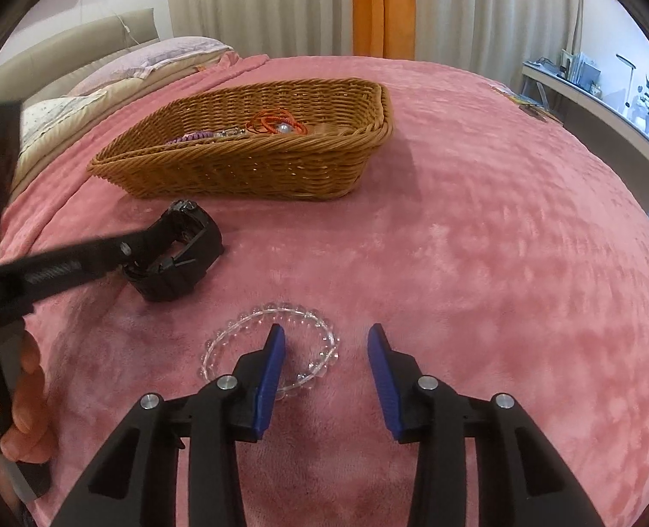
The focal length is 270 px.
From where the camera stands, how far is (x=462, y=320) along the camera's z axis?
0.123 meters

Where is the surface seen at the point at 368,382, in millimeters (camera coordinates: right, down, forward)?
(19, 52, 108)

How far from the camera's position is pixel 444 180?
0.207 m

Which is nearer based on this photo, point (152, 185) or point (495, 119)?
point (152, 185)

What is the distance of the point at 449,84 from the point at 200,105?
2.119ft

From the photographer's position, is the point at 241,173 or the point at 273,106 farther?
the point at 273,106

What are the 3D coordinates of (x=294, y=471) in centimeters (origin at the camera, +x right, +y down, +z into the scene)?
(-1.3, 8.5, 8.3)

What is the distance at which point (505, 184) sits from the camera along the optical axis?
0.679 feet

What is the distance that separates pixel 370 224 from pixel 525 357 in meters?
0.127

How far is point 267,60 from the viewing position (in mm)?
919

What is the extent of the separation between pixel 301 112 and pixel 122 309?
0.873 feet

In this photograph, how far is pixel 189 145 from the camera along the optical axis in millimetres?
150

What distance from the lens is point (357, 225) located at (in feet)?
0.565

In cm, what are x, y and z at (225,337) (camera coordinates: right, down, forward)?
(-5.0, 3.7, 12.4)

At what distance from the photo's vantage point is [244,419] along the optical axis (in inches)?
2.37

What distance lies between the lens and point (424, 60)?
133.4 cm

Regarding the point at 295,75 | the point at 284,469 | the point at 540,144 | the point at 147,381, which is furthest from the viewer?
the point at 295,75

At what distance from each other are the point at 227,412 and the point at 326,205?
0.153 metres

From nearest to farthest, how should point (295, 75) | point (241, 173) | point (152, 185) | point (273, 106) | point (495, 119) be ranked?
point (241, 173) → point (152, 185) → point (273, 106) → point (495, 119) → point (295, 75)

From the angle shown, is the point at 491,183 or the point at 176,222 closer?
the point at 176,222

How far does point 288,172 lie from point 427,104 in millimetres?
361

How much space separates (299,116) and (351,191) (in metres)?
0.144

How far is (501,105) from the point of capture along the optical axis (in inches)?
18.47
